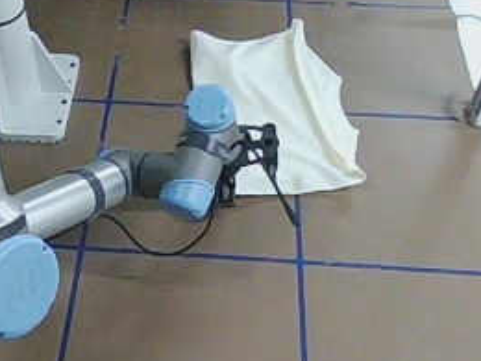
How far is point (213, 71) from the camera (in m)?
1.499
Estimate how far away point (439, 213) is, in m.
1.304
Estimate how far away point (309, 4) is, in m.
1.686
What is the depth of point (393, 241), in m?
1.262
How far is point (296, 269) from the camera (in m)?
1.224
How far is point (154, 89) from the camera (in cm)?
150.1
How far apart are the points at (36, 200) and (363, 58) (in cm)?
98.1
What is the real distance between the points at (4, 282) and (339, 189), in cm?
81.5
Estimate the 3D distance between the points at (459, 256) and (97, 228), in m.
0.667
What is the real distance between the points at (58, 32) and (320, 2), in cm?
64.9
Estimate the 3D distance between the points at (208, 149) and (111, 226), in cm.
33.2
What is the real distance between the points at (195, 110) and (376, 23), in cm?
85.8
